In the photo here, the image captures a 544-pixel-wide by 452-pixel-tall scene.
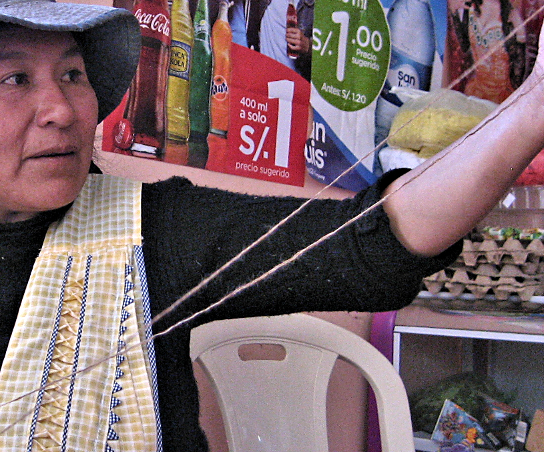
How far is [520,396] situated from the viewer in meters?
1.74

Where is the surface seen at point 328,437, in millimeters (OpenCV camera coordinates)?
(111, 419, 1632)

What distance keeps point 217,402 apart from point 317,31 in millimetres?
814

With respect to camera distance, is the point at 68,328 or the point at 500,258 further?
the point at 500,258

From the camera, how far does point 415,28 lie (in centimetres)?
201

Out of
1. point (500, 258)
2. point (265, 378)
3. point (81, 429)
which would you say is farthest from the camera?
point (500, 258)

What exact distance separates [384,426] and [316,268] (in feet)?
2.01

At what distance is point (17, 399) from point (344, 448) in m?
1.10

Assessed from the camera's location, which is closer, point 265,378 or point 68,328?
point 68,328

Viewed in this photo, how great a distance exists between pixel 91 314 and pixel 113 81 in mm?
368

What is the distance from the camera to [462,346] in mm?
1789

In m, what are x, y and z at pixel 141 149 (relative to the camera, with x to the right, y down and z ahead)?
(-0.23, -0.13, 1.46)

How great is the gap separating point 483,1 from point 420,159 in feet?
2.33

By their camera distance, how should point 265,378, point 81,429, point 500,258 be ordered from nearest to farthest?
point 81,429
point 265,378
point 500,258

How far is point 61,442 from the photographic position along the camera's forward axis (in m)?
0.81

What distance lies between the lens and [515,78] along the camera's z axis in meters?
2.31

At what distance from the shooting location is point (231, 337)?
1.35m

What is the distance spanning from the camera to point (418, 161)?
5.47 ft

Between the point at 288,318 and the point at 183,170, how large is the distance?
34 cm

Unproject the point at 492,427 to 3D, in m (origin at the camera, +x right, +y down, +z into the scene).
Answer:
(0.45, 0.42, 1.74)

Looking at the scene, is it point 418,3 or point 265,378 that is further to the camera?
point 418,3

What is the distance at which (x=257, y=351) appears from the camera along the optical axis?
1.60m

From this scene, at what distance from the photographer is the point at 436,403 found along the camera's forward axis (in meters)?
1.79
